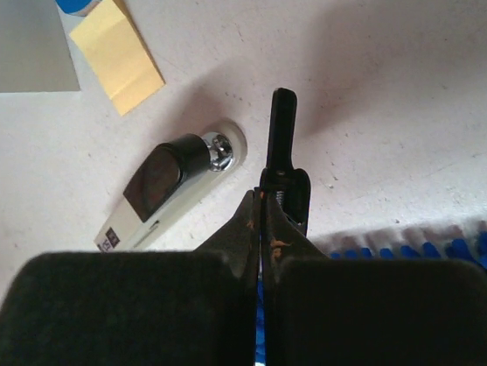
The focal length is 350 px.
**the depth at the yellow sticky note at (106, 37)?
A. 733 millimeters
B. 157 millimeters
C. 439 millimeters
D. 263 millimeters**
D.

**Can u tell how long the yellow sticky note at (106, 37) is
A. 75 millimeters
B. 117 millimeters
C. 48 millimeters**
A.

